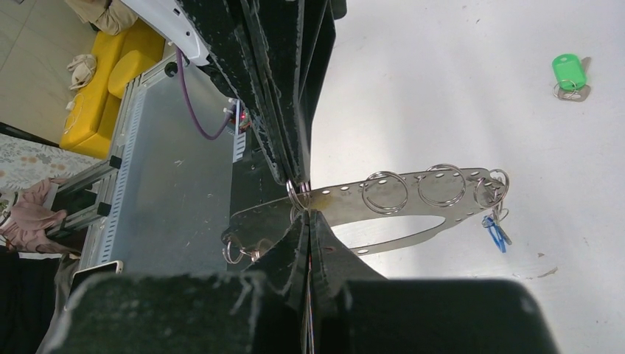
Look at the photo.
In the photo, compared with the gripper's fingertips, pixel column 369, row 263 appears lower.
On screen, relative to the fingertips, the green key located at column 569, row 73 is higher.
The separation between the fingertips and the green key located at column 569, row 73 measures 34.7 cm.
